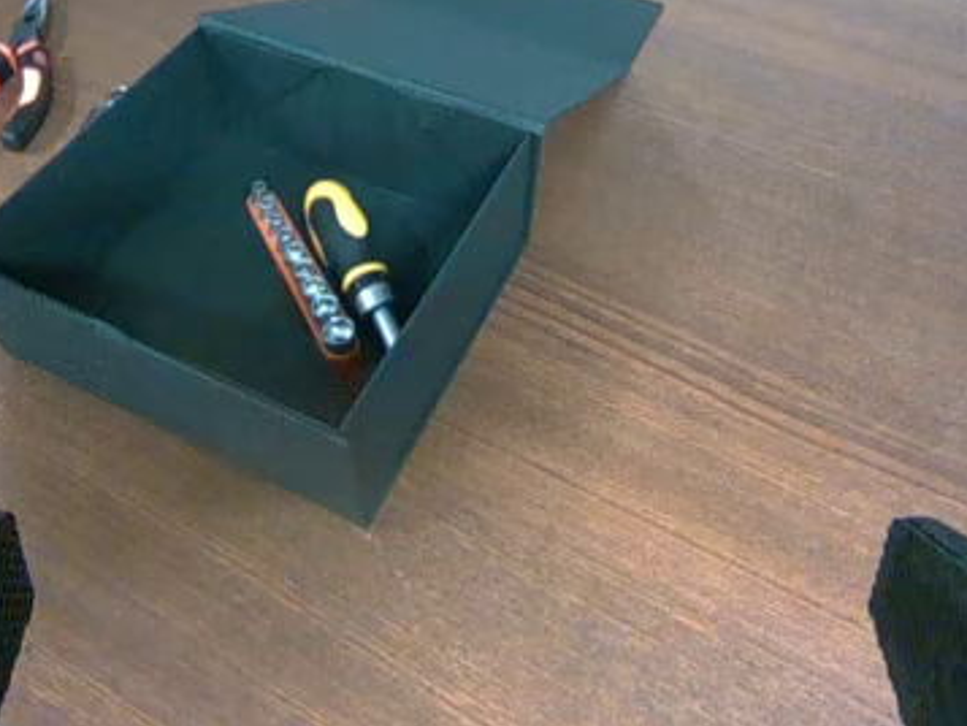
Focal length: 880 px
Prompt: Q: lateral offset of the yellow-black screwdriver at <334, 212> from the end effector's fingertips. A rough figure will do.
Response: Maybe 0.06 meters left.

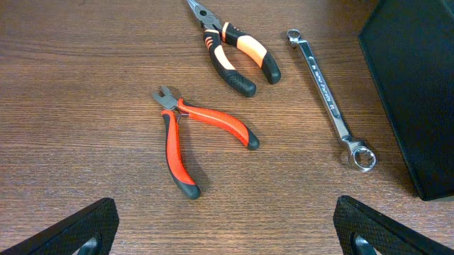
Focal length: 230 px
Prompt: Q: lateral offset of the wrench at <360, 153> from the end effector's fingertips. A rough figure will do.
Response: Maybe 0.11 meters right.

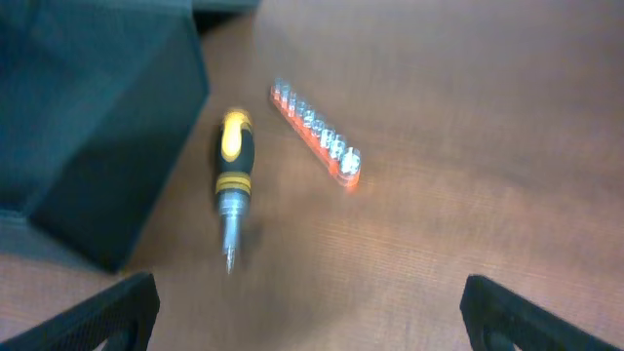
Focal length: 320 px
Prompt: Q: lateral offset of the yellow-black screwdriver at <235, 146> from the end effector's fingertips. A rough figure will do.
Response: Maybe 0.05 meters left.

